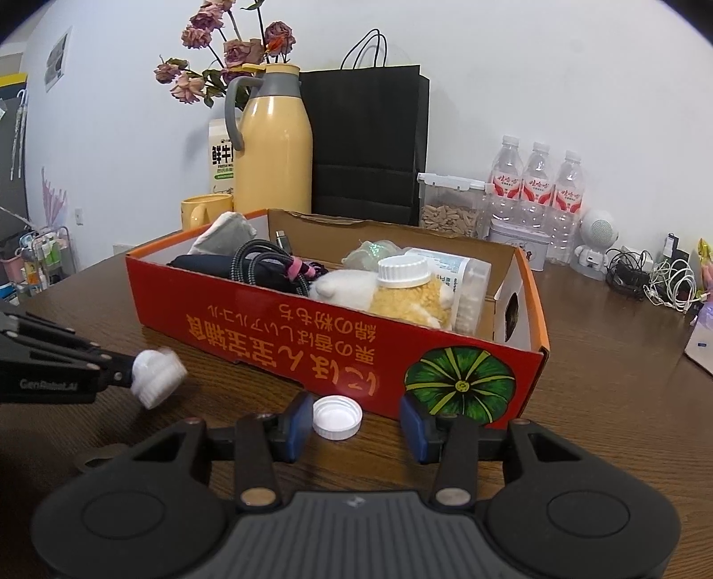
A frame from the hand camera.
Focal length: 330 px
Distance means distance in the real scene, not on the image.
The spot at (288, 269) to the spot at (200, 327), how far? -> Roughly 9.7 cm.
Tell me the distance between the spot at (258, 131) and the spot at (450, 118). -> The distance is about 37.0 cm.
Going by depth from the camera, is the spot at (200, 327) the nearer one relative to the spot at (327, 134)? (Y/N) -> Y
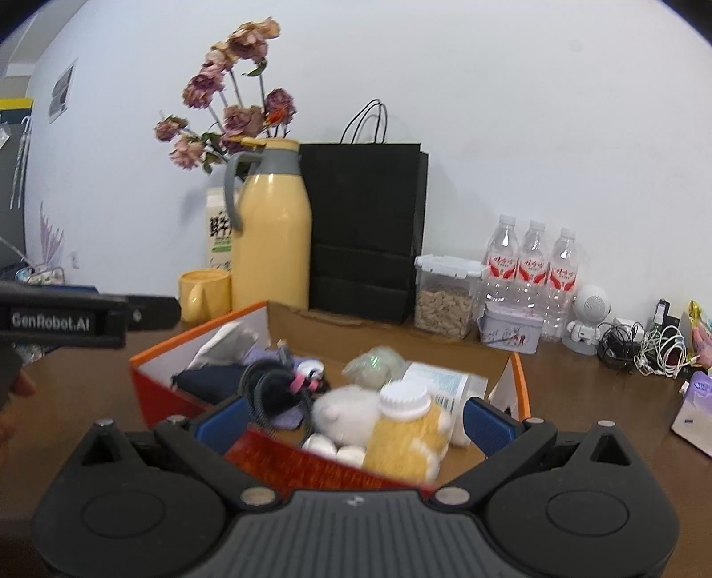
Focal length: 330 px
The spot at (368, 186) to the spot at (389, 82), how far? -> Roughly 27.3 cm.
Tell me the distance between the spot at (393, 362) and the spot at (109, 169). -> The distance is about 133.6 cm.
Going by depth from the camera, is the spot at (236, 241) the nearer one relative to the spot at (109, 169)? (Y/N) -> Y
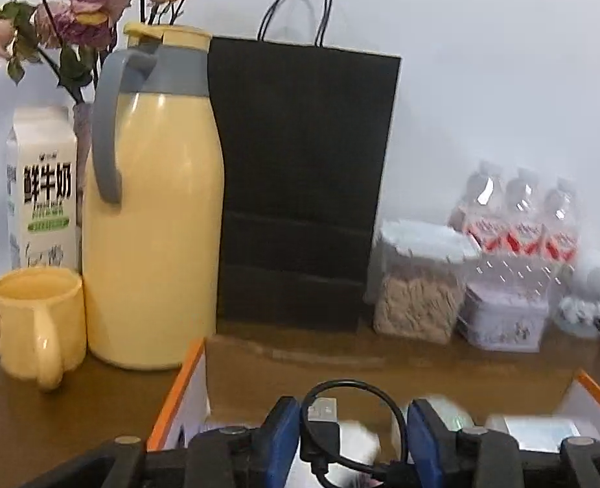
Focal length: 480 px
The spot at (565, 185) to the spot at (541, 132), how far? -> Roughly 8.4 cm.
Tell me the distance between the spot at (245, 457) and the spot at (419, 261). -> The distance is about 46.3 cm.
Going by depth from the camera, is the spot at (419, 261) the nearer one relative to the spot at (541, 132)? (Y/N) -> Y
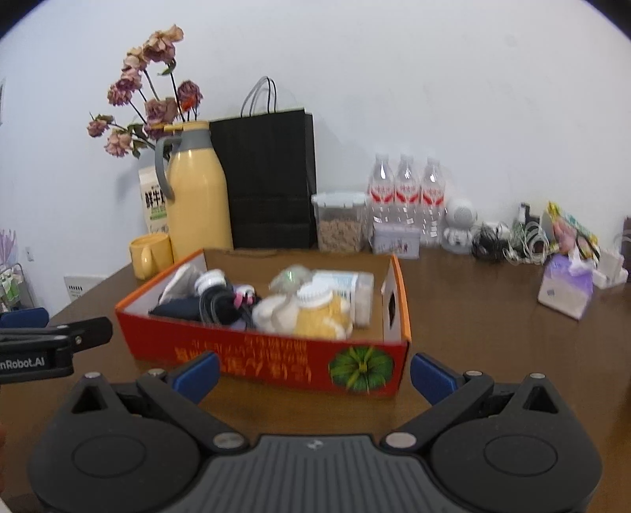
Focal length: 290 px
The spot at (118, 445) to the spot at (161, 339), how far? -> Roughly 27.1 cm.
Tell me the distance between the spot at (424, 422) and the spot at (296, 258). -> The distance is about 40.9 cm.
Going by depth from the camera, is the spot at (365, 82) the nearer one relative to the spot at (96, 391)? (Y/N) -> N
